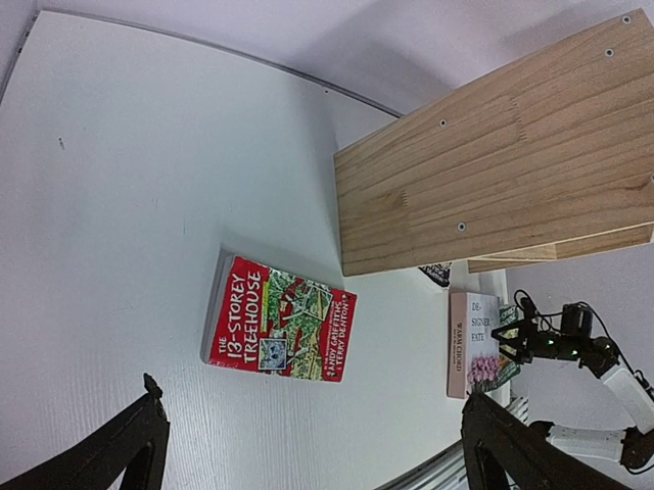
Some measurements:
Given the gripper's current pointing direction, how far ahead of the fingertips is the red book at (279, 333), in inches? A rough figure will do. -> 11 in.
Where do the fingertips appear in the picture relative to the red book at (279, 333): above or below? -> Below.
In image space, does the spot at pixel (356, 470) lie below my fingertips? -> Yes.
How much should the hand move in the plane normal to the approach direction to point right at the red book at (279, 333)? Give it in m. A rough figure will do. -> Left by 0.05 m; down by 0.20 m.
